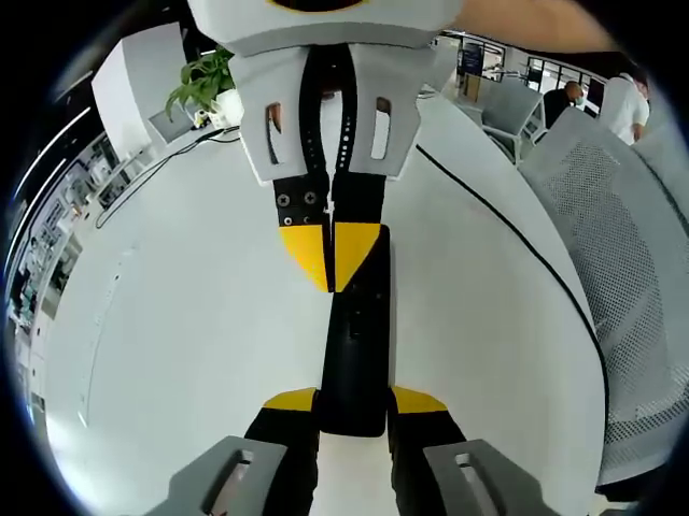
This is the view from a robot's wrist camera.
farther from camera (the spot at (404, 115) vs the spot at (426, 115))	the spot at (426, 115)
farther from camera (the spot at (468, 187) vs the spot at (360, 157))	the spot at (468, 187)
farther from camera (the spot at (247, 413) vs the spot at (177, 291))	the spot at (177, 291)
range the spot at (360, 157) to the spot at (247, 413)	16.1 centimeters
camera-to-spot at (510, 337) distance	13.4 centimeters
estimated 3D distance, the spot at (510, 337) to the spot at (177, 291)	29.7 centimeters
